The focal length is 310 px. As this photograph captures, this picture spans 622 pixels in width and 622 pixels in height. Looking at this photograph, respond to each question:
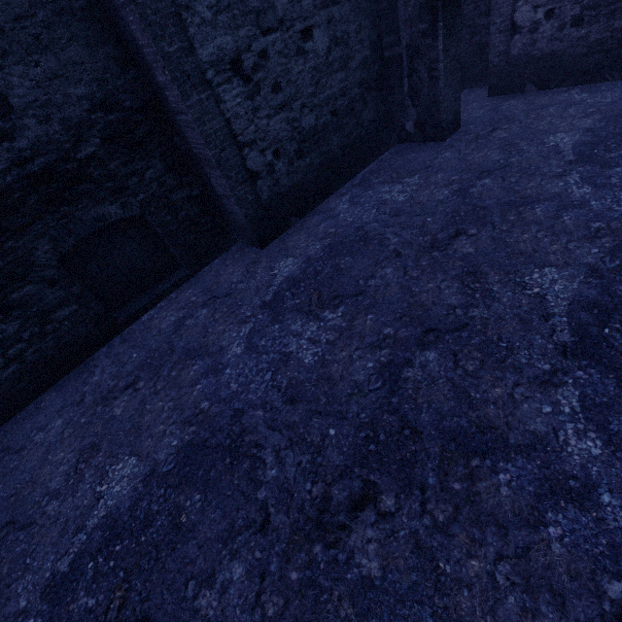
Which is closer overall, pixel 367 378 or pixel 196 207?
pixel 367 378

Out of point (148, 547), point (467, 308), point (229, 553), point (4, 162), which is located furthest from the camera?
point (4, 162)

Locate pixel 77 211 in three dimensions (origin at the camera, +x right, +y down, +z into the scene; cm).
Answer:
(-317, -135, 422)

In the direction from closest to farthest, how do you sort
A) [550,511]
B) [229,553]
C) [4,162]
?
[550,511] < [229,553] < [4,162]

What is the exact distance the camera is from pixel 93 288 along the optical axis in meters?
5.00

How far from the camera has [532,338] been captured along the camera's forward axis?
272cm

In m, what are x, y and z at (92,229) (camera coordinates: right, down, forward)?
(-3.09, -1.15, 4.41)

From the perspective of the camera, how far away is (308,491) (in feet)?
8.04

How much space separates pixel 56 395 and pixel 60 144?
3401mm

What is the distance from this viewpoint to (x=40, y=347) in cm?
443

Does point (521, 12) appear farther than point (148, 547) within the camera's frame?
Yes

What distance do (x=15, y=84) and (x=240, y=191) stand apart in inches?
106

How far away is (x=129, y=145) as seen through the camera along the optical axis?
14.4 feet

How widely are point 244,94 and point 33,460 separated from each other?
18.0 feet

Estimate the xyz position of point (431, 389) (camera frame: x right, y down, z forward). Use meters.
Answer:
(1.05, 0.68, 2.70)

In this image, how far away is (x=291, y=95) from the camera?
4930 mm

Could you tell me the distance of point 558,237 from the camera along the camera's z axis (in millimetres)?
3434

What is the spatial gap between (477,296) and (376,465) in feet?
6.53

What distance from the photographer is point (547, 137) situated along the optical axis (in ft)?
16.4

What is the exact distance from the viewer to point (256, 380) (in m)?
3.44

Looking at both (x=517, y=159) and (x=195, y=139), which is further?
(x=517, y=159)

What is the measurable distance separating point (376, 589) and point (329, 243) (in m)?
4.10

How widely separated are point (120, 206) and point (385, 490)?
4935 mm
